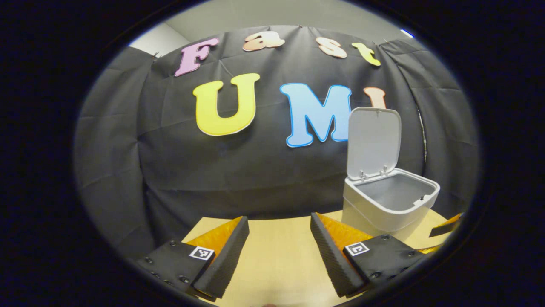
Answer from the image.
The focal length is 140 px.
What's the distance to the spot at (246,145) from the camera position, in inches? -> 23.3in
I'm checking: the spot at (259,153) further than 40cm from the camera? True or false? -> true
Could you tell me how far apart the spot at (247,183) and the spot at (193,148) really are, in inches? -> 13.1in
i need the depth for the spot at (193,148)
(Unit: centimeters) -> 58.8cm
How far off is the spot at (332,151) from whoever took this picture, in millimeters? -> 603mm
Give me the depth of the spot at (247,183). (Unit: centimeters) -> 62.0cm
